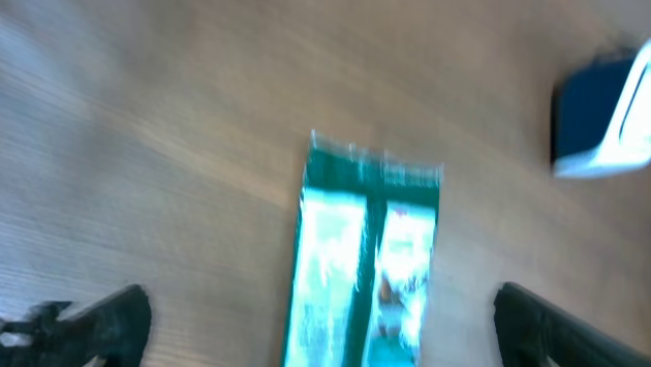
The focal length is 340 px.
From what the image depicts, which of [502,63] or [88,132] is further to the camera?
[502,63]

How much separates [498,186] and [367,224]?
0.541 feet

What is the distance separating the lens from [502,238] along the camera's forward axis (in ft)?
1.13

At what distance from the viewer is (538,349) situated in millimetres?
74

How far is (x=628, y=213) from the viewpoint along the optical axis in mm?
436

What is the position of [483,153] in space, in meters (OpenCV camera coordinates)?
(0.158, -0.030, 0.335)

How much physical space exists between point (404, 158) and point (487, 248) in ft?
0.43

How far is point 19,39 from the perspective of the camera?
7.62 inches

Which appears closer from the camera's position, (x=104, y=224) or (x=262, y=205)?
(x=104, y=224)

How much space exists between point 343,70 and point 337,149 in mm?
65

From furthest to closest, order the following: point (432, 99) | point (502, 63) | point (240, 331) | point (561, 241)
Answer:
point (561, 241) > point (502, 63) > point (432, 99) > point (240, 331)

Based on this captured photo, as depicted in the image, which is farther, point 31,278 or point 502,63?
point 502,63

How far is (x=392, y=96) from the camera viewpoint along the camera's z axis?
0.29 m

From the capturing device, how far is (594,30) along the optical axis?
0.41 meters

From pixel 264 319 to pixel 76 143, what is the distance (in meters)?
0.17

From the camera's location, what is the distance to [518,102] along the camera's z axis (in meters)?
0.36

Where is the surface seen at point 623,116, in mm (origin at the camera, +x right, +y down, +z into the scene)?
(286, -64, 319)

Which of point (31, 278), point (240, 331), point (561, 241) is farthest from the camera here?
point (561, 241)

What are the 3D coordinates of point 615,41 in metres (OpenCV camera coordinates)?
(0.373, -0.182, 0.428)

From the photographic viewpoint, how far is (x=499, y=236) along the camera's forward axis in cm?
34.2

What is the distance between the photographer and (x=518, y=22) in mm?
358

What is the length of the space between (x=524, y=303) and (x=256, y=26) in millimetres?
243

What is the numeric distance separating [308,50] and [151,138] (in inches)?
5.25
